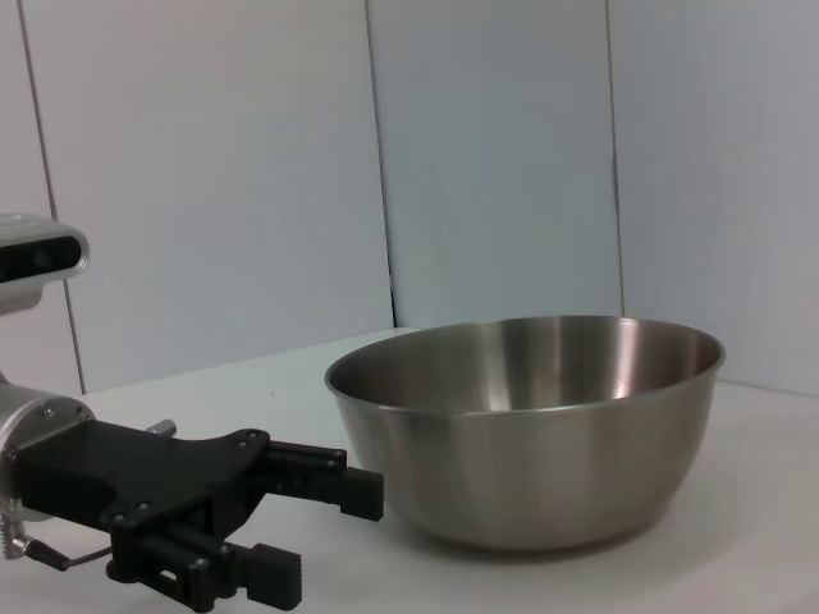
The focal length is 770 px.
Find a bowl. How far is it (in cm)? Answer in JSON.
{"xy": [527, 429], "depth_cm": 34.7}
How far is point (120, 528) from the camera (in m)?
0.274
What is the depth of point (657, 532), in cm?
41.6
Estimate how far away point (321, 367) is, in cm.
87.7
